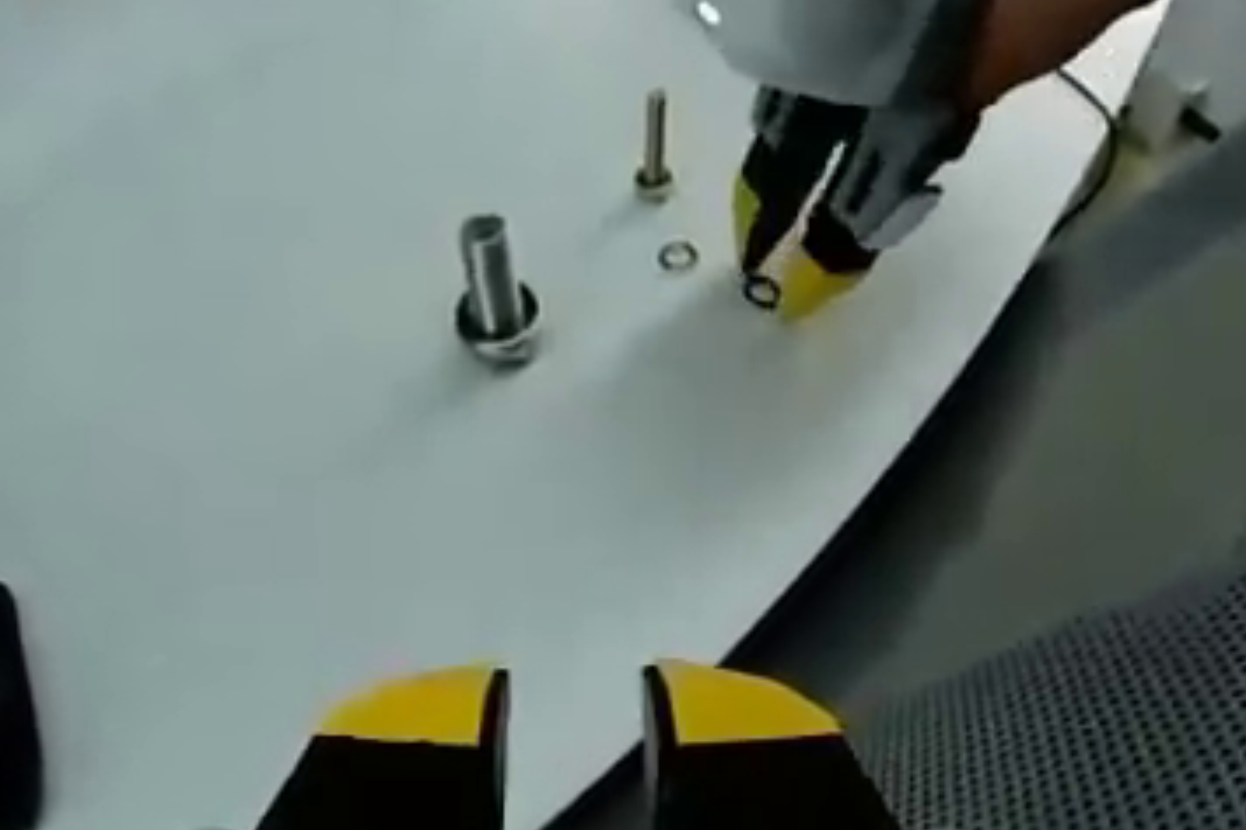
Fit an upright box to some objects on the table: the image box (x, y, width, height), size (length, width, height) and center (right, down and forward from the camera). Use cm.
1. large silver metal bolt: [455, 214, 84, 150]; [3.2, 2.6, 6.6]; [-5.1, -4.5, 28.6] cm

